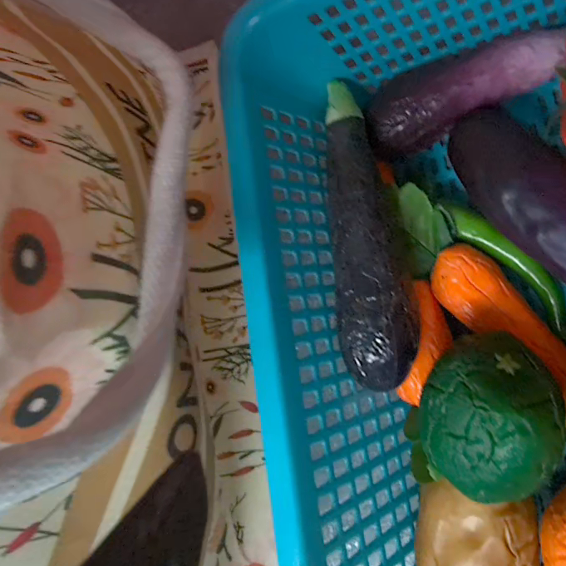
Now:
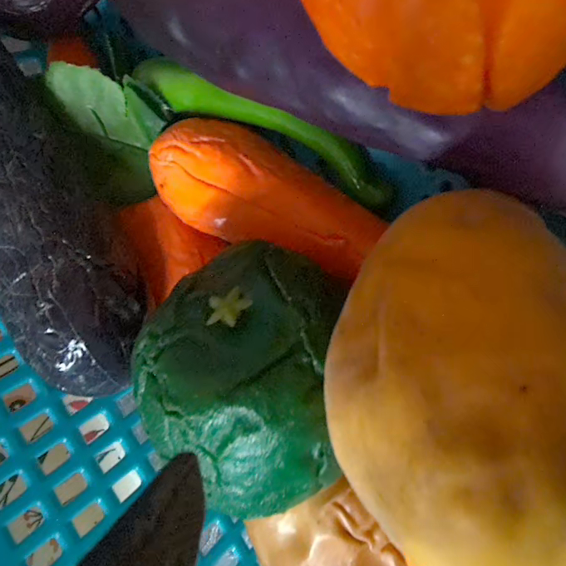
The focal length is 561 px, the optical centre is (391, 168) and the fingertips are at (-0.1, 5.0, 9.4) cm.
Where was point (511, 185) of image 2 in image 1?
out of view
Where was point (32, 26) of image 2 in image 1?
[384, 152]
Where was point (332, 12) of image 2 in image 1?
out of view
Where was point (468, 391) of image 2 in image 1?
out of view
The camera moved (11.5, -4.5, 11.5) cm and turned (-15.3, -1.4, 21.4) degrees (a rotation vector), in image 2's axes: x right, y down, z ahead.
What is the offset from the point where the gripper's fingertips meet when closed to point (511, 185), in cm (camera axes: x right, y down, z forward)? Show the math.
Match in image 1: out of view, so can't triangulate
Estimated depth ≈ 14.6 cm
Right of the camera = (x - centre x) · depth / focal length = (511 - 391) · 14.6 / 561 = 3.1 cm
Down from the camera = (y - centre y) · depth / focal length = (185 - 168) · 14.6 / 561 = 0.4 cm
Offset = (right, down, depth) - fingertips = (3.1, 0.4, 14.6) - (-0.1, 5.0, 9.4) = (3.2, -4.6, 5.2) cm
Between the fingers? no
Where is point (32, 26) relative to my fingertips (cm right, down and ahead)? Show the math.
Match in image 1: (384, 152)
Lens distortion: small
With the camera's turn undone = (384, 152) rotated by (15.3, 1.4, -21.4) degrees = (363, 2)
Parallax in x = 363 - 32 = 331 px
Pixels from centre = 363 - 391 = -28 px
Depth = (focal length · move right - pixels from centre · move ahead) / parallax = (561 · 11.5 - (-28) · 11.5) / 331 = (6451.5 - (-322)) / 331 = 6773.5 / 331 = 20.5 cm
Right of the camera ≈ -13.1 cm
Down from the camera ≈ -4.9 cm
Offset = (right, down, depth) - fingertips = (-13.1, -4.9, 20.5) - (-0.1, 5.0, 9.4) = (-13.0, -9.9, 11.1) cm
Between the fingers? no
